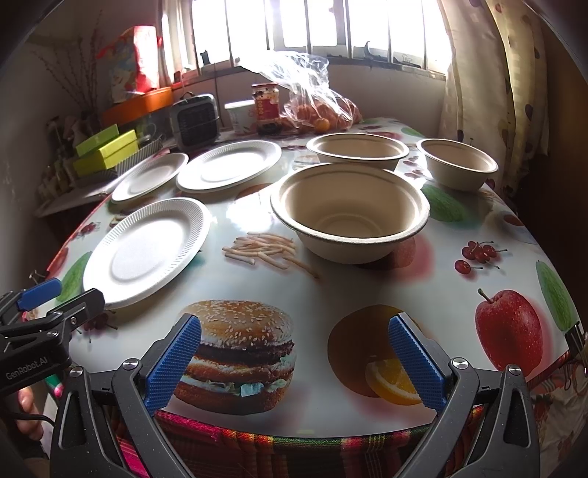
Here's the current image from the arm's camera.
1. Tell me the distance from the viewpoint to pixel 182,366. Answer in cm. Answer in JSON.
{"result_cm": 8.1}
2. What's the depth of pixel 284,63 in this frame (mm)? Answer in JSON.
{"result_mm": 462}
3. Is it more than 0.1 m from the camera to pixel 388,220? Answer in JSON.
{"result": true}
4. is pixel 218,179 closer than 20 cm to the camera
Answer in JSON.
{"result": false}
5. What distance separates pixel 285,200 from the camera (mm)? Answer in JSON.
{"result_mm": 190}
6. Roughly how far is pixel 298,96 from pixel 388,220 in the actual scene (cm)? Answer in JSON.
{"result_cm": 45.9}
